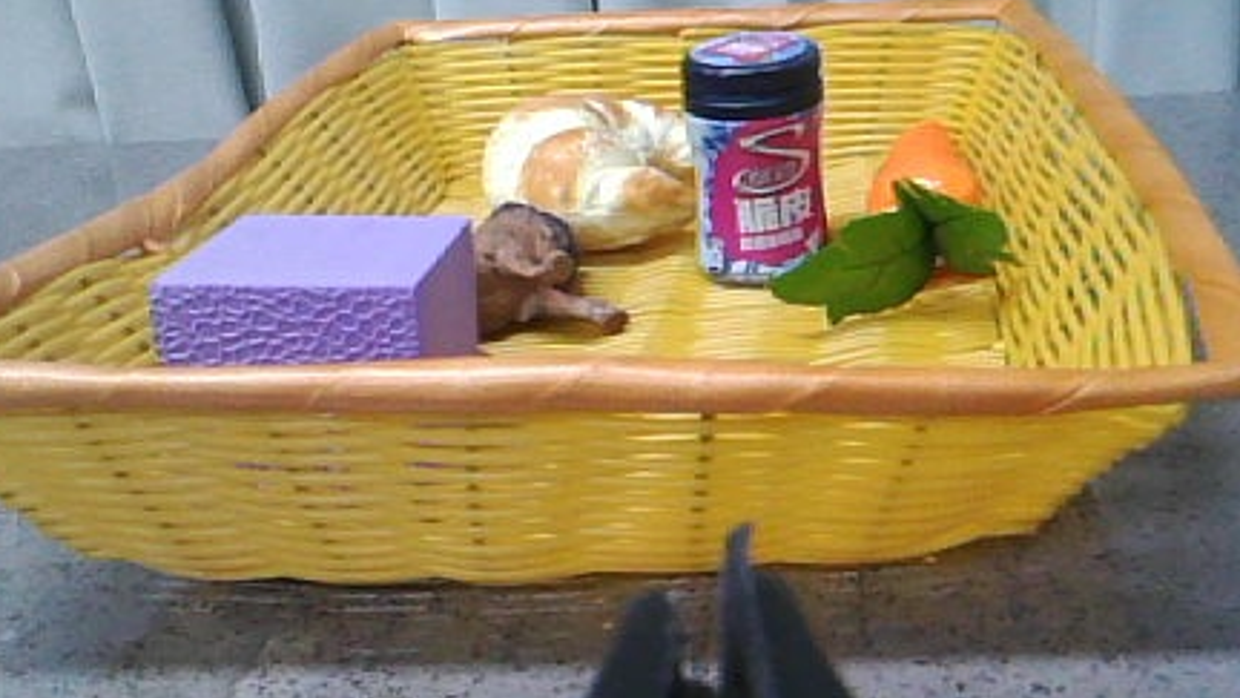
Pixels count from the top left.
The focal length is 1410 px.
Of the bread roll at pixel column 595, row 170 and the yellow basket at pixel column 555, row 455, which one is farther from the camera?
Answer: It would be the bread roll.
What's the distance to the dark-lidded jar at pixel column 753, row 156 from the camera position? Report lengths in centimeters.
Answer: The depth is 46.7cm.
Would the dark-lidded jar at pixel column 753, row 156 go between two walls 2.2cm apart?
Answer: Nope
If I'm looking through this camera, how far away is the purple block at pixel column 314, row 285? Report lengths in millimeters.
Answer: It's 312mm away.
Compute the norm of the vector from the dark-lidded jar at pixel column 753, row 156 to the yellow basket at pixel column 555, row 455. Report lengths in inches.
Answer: approx 8.5in
